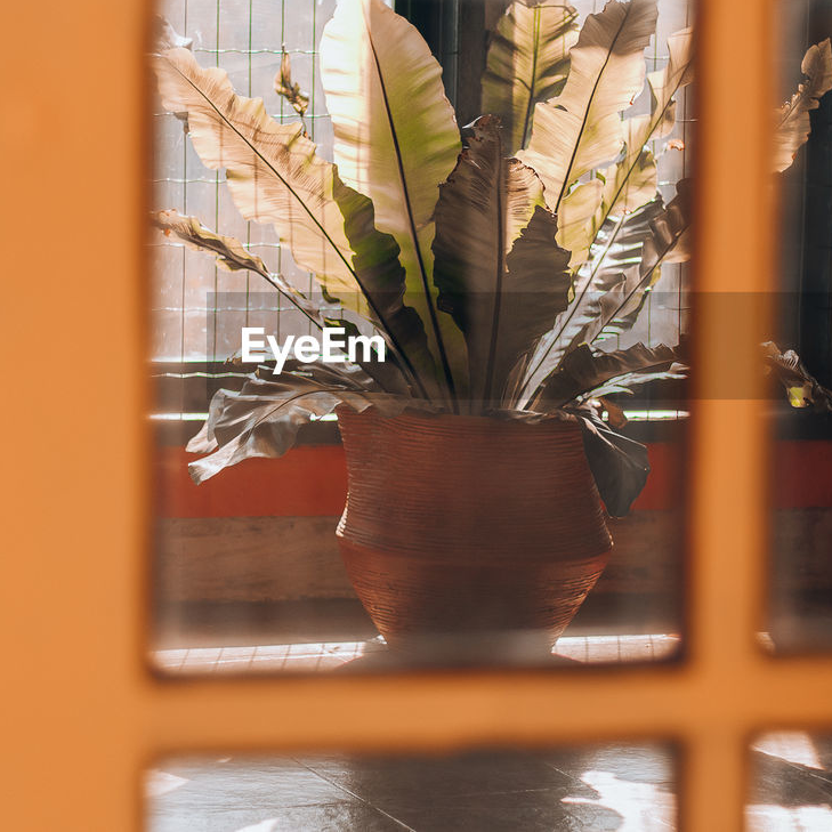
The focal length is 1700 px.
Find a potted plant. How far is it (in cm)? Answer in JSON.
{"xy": [462, 301], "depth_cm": 223.9}
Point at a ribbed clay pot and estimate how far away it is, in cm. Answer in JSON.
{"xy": [468, 533], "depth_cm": 215.5}
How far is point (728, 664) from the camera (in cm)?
101.4
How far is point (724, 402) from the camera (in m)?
1.008
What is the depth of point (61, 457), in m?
0.990
